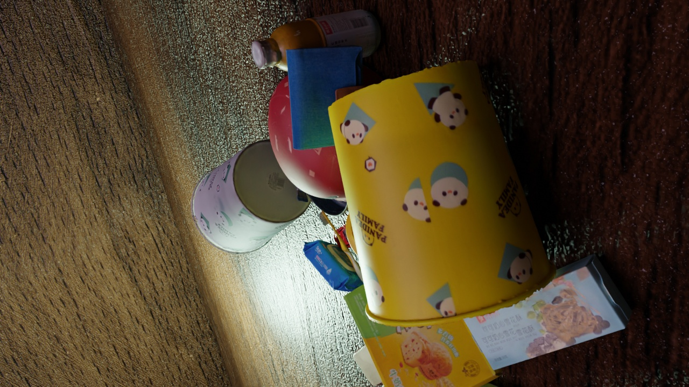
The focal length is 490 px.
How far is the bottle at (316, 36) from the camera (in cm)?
69.1
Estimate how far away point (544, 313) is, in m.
0.56
